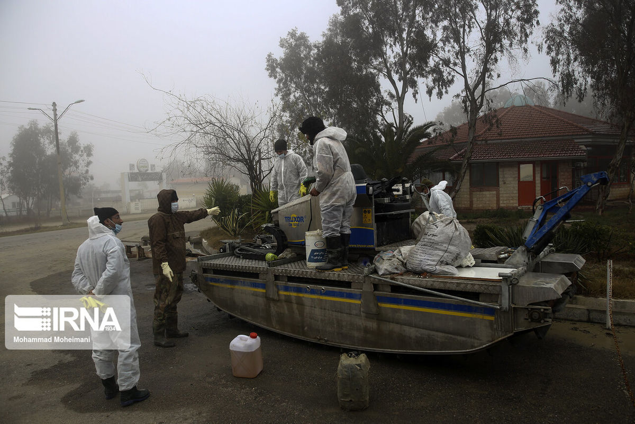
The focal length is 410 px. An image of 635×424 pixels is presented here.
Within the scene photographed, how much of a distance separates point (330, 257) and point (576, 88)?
1662 centimetres

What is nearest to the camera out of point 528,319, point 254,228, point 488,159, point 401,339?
point 528,319

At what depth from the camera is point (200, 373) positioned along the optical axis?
13.8ft

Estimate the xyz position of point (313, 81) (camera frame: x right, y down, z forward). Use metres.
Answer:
(-0.30, -8.68, 27.22)

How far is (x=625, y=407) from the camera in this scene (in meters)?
3.15

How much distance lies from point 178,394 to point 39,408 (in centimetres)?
121

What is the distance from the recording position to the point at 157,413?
3.45 meters

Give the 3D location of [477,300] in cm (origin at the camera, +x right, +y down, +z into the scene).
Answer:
(139, 76, 354)

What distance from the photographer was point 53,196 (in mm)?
44531

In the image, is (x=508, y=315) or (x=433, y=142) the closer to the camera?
(x=508, y=315)

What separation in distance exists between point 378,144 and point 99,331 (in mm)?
13136

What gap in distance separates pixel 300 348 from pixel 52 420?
2.42 meters

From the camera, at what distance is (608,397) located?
130 inches

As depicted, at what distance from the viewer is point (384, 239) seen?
16.2 feet

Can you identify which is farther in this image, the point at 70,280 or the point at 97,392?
the point at 70,280

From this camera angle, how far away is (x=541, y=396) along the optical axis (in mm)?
3393

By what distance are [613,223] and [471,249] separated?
993 cm

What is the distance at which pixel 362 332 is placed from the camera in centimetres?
414

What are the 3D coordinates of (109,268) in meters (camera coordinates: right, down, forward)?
(-1.86, 0.51, 3.65)

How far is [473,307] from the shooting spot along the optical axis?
3.47 meters

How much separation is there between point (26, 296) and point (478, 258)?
8412 millimetres

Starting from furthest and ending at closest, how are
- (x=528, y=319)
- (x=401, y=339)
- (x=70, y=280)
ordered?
1. (x=70, y=280)
2. (x=401, y=339)
3. (x=528, y=319)

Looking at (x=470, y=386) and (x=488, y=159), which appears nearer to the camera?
(x=470, y=386)
